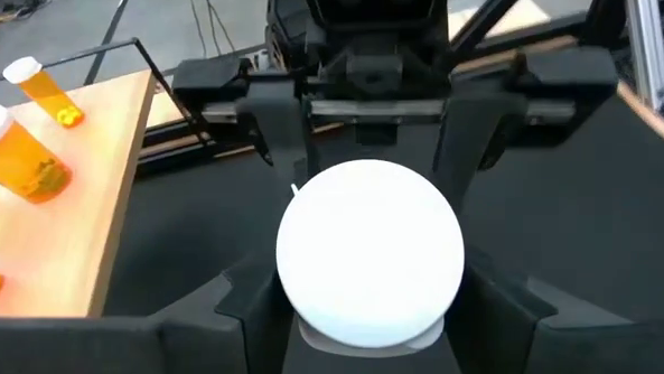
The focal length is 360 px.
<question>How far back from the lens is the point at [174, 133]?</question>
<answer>20.0 in</answer>
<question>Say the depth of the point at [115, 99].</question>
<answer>13.7 in</answer>
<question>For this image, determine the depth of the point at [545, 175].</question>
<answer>14.8 in</answer>
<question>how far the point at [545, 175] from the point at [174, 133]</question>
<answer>18.4 in</answer>
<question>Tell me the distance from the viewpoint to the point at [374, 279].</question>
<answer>2.9 in</answer>
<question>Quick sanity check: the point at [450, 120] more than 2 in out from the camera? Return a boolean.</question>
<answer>true</answer>
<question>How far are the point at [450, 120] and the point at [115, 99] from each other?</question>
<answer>13.2 in</answer>
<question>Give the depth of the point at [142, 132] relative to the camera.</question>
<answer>12.8 in</answer>
